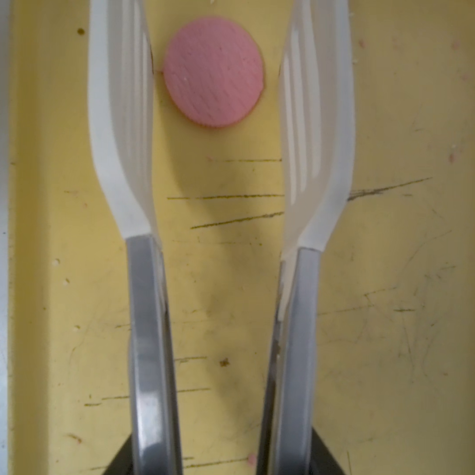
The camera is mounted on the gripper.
Am I to the right of the yellow tray at pixel column 422, row 275, meaning I should slide left?
[A] Yes
[B] No
Answer: B
How far would the fingers have to move in a straight line to touch the pink cookie at pixel column 213, row 59?
[A] 874 mm
[B] 254 mm
[C] 137 mm
[D] 471 mm
Answer: C
Is the gripper going to be short of the yellow tray at pixel column 422, row 275 even after moving 30 mm in the direction it points?
[A] Yes
[B] No
Answer: A
